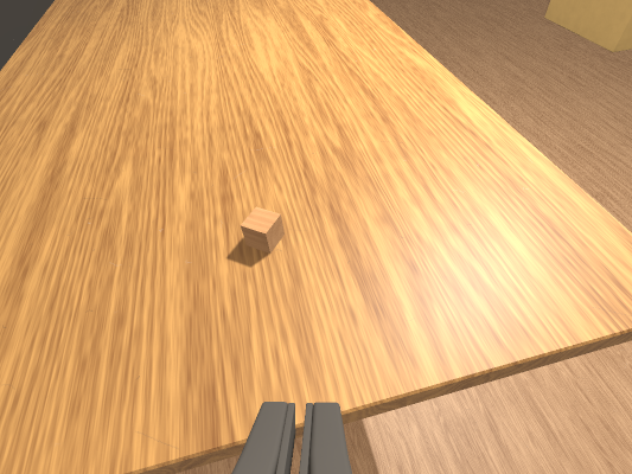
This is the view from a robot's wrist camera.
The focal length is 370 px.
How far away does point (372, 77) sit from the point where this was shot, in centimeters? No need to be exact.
65 cm

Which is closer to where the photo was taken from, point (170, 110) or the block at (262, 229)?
The block at (262, 229)

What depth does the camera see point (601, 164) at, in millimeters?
1610 mm

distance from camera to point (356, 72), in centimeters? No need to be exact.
66 cm

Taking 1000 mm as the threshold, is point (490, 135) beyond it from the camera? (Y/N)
N

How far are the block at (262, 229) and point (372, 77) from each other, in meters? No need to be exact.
0.42 m

